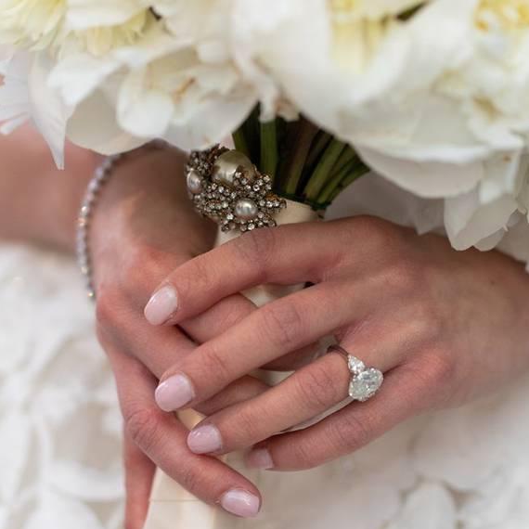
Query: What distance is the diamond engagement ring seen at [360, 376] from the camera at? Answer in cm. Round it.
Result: 43
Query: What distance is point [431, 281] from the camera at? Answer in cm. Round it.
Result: 46
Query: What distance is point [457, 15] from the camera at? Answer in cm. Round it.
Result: 35
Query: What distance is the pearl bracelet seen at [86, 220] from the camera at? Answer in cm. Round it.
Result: 54
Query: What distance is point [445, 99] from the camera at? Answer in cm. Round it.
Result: 36
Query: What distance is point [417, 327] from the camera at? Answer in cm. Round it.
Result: 45
